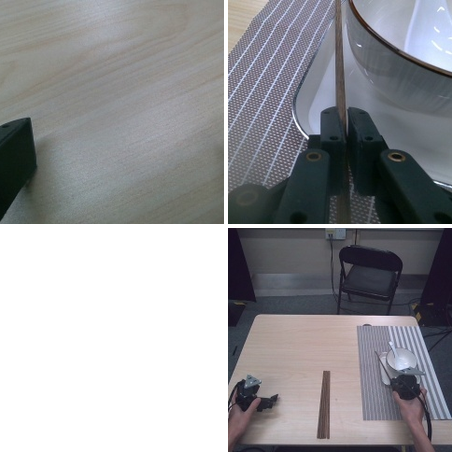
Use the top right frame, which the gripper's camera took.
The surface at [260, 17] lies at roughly 189 millimetres from the camera.
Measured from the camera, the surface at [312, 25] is 186 millimetres away.
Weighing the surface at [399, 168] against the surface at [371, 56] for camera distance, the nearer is the surface at [399, 168].
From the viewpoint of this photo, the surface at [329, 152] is 77 millimetres away.
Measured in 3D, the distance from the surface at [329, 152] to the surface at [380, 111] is 77 millimetres.
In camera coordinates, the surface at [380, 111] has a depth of 145 millimetres.
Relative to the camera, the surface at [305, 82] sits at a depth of 134 millimetres.
